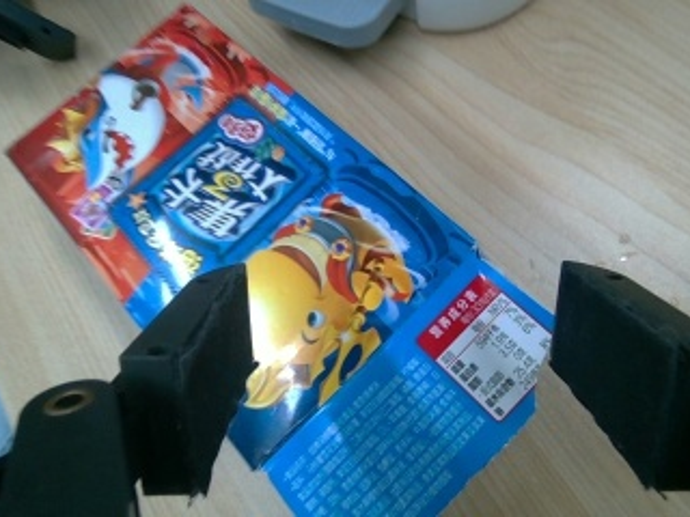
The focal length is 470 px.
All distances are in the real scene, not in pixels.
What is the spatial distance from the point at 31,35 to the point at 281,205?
0.167 metres

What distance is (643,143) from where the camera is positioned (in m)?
0.181

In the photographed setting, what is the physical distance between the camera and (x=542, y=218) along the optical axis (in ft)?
0.586

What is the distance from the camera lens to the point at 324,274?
0.140m

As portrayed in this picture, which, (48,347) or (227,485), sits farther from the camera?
(48,347)

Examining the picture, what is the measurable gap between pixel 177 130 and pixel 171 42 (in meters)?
0.040

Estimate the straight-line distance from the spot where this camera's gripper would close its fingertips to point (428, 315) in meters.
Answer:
0.023

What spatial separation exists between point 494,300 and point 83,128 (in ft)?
0.516

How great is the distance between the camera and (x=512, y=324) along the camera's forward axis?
12.3 cm

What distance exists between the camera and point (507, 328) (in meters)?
0.123

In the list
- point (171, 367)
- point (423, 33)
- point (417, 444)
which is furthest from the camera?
point (423, 33)

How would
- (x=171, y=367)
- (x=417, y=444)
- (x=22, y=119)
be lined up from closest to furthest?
(x=171, y=367), (x=417, y=444), (x=22, y=119)

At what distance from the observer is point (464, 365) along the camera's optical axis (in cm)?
12.3

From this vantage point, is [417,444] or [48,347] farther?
[48,347]

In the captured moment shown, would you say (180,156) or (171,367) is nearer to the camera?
(171,367)

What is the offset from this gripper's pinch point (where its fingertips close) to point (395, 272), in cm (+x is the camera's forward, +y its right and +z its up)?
(2.4, 0.2, 0.2)

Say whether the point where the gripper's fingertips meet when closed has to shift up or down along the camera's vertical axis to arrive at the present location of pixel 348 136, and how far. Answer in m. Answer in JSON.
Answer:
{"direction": "up", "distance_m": 0.046}

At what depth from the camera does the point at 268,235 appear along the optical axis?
0.149 meters

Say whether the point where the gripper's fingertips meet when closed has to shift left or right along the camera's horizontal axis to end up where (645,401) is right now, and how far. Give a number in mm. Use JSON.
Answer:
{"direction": "right", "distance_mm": 33}

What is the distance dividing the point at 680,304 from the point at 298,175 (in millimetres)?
141

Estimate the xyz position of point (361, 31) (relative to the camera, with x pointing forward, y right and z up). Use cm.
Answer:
(18.4, 0.7, 9.0)

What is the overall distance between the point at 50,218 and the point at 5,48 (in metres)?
0.112

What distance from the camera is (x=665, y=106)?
18.4 cm

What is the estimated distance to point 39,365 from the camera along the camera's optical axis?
19.5cm

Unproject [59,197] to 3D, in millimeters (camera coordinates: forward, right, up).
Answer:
(167, -100, 22)

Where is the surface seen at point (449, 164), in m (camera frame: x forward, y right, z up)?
(0.192, 0.043, 0.039)

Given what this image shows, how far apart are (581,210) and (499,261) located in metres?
0.039
